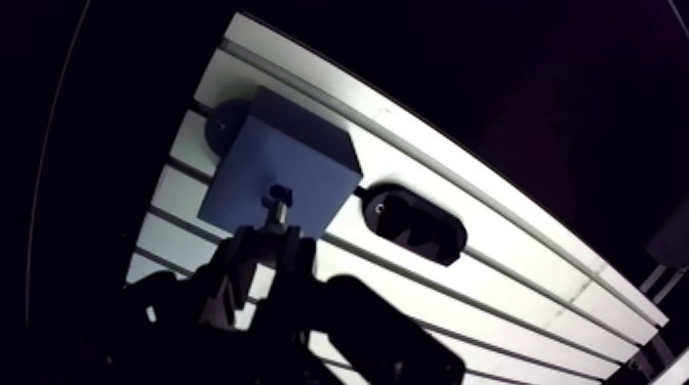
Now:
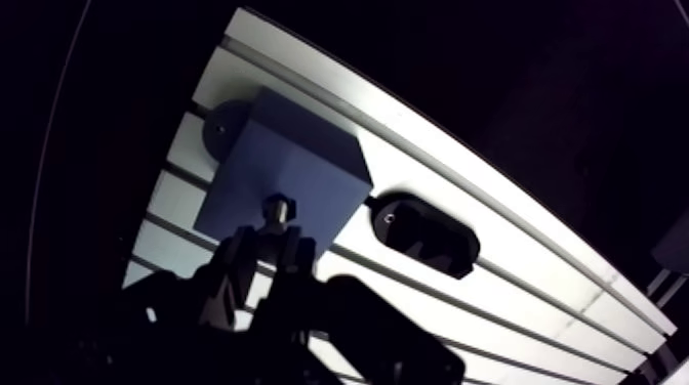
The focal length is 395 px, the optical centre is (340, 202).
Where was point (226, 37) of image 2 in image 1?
[225, 40]
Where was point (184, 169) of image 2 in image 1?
[186, 164]
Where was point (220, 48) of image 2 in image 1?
[220, 50]
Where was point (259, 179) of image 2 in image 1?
[258, 171]
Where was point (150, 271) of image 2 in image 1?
[153, 265]
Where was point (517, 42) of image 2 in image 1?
[510, 39]
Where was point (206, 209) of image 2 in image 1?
[208, 202]
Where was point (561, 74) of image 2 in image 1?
[554, 70]
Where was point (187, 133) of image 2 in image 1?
[189, 130]
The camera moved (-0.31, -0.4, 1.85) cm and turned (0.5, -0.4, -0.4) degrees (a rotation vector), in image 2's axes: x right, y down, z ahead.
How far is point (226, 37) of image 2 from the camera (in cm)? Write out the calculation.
Match in image 1: (225, 40)
Lens distortion: too large to triangulate
Depth: about 23.2 cm
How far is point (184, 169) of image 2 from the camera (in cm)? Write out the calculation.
Match in image 1: (186, 164)
Lens distortion: too large to triangulate
Depth: about 26.9 cm
